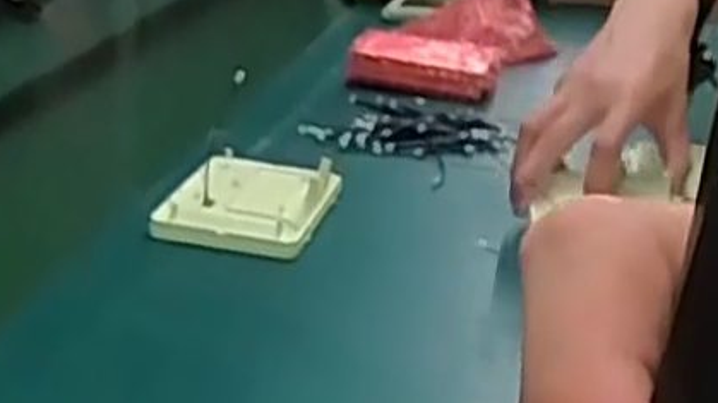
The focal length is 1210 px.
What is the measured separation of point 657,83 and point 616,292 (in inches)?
26.39

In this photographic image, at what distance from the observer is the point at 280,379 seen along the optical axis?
0.60m

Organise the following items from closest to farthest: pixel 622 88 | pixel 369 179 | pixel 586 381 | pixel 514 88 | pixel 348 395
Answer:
pixel 586 381 → pixel 348 395 → pixel 622 88 → pixel 369 179 → pixel 514 88

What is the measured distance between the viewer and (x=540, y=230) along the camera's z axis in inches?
6.55

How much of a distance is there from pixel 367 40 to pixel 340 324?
19.38 inches

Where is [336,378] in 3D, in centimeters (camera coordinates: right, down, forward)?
(-1.1, 9.0, 61.5)

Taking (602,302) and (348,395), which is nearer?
(602,302)

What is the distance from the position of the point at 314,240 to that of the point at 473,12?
56.4cm

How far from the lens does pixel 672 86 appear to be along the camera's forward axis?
2.655 feet

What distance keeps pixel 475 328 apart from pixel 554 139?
0.577ft

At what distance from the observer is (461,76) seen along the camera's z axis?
1.12 metres

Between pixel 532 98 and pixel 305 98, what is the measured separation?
0.21m

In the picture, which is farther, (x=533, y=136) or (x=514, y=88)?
(x=514, y=88)

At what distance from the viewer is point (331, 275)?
72.4 cm

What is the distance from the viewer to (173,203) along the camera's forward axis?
30.47 inches

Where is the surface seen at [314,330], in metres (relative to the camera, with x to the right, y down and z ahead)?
(-0.024, 0.070, 0.657)

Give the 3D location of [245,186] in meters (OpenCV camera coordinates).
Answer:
(-0.075, -0.010, 0.799)

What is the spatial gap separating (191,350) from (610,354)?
0.50 m

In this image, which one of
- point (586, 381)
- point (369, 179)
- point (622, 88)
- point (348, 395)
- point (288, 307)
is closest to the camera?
point (586, 381)

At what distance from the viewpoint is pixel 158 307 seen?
697mm

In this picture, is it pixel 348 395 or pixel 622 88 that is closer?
pixel 348 395

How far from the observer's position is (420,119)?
101.5cm

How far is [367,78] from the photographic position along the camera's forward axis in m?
1.11
